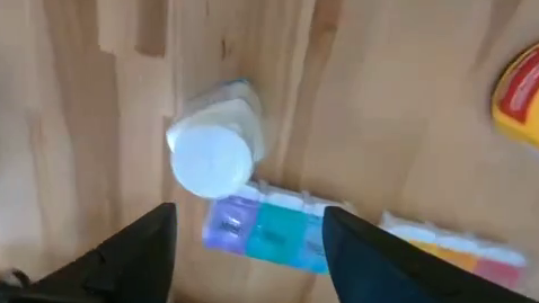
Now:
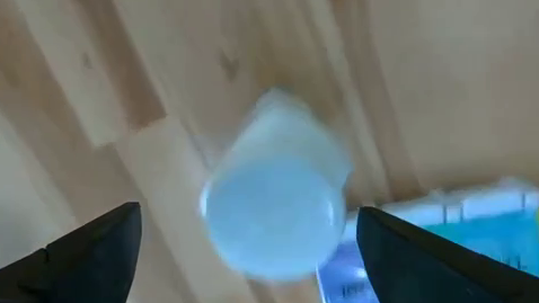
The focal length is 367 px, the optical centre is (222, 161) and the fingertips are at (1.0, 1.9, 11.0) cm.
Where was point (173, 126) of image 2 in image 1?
[164, 67]
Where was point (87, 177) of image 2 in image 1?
[83, 68]
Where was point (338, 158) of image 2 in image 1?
[262, 143]
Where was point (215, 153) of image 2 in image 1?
[184, 101]
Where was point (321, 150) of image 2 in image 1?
[256, 139]
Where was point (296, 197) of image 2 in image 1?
[229, 158]
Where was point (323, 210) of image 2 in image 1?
[236, 170]
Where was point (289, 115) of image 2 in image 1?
[248, 109]
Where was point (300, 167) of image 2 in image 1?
[240, 143]
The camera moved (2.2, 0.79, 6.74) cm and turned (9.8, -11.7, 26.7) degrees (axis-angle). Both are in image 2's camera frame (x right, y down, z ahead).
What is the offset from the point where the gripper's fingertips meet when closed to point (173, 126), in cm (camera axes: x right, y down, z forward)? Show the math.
Match in image 1: (164, 67)
Lens distortion: small
Corrected for the turn = (164, 67) rotated by (-9.8, 11.7, -26.7) degrees = (217, 148)
Parallax in x = 217 - 173 = 44 px
Pixels from centre = 217 - 222 = -5 px
Depth = (focal length * move right - pixels from centre * move ahead) / parallax = (367 * 2.2 - (-5) * 6.74) / 44 = (807.4 - (-33.7)) / 44 = 841.1 / 44 = 19.1 cm
Right of the camera = (x - centre x) * depth / focal length = (173 - 222) * 19.1 / 367 = -2.6 cm
Down from the camera = (y - centre y) * depth / focal length = (126 - 161) * 19.1 / 367 = -1.8 cm
From the fingertips = (right, down, depth) - fingertips = (-2.6, -1.8, 19.1) - (1.0, 1.9, 11.0) = (-3.6, -3.7, 8.1) cm
Between the fingers? no
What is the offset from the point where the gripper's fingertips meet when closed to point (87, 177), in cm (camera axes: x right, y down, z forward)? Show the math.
Match in image 1: (83, 68)
Lens distortion: small
Corrected for the turn = (83, 68) rotated by (-9.8, 11.7, -26.7) degrees = (152, 184)
Parallax in x = 152 - 87 = 65 px
Pixels from centre = 152 - 222 = -70 px
Depth = (focal length * move right - pixels from centre * move ahead) / parallax = (367 * 2.2 - (-70) * 6.74) / 65 = (807.4 - (-471.8)) / 65 = 1279.2 / 65 = 19.7 cm
Right of the camera = (x - centre x) * depth / focal length = (87 - 222) * 19.7 / 367 = -7.2 cm
Down from the camera = (y - centre y) * depth / focal length = (177 - 161) * 19.7 / 367 = 0.9 cm
From the fingertips = (right, down, depth) - fingertips = (-7.2, 0.9, 19.7) - (1.0, 1.9, 11.0) = (-8.2, -1.0, 8.7) cm
Between the fingers? no
